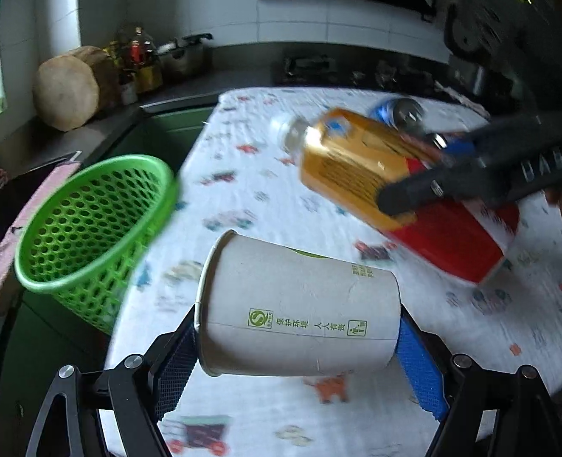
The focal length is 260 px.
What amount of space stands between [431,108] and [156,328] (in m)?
0.77

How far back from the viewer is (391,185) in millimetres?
129

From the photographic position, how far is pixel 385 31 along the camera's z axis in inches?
37.78

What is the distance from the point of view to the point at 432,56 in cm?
102.0

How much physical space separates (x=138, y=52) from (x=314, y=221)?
3.162 feet

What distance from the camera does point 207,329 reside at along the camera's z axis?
3.70 inches

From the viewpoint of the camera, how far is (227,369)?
0.321 ft

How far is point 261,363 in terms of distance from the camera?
9.6 centimetres

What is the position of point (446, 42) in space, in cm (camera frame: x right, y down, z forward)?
(75.8, -90.1, 81.5)

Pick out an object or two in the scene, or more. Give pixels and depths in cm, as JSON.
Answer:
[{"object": "smooth paper cup", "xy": [296, 311], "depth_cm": 9.8}]

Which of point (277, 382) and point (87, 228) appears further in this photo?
point (87, 228)

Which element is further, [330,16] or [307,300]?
[330,16]

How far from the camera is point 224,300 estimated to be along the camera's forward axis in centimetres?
9.8

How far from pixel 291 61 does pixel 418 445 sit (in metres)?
1.09

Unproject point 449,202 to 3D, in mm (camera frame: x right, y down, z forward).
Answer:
(88, -14, 116)

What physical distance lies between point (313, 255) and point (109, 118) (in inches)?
35.01

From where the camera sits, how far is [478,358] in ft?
0.48

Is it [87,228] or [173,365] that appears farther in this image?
[87,228]
